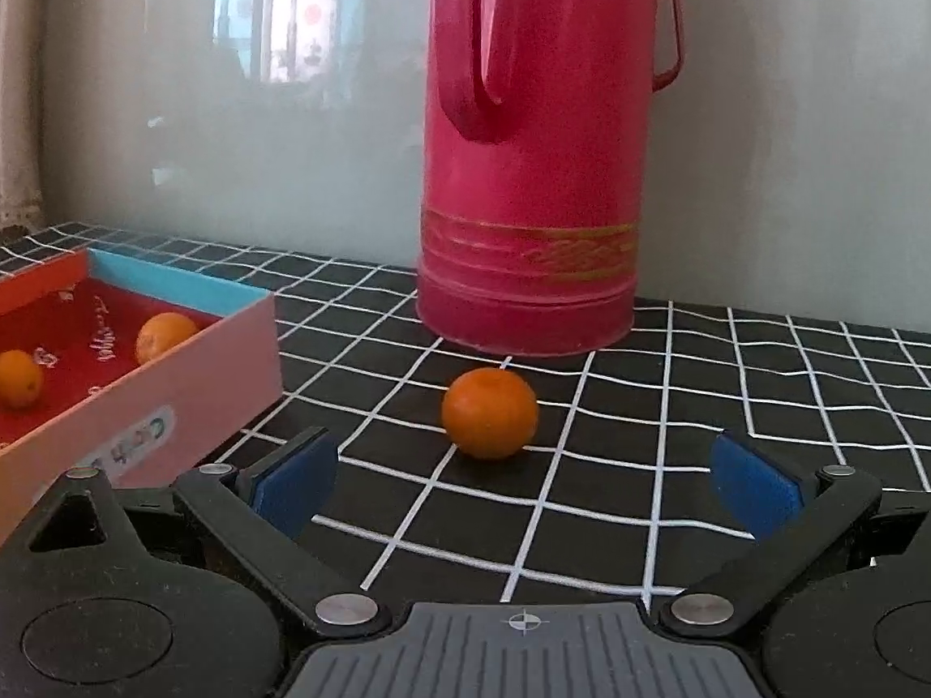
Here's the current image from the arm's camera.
Prompt: Which way, right or left, should you tell someone standing in front of the camera and facing it to turn so the box at pixel (119, 418) is straight ahead?
Response: right

Prompt: Does the left half of the photo contain more or less of the box at pixel (119, 418) than the right half?
Response: more

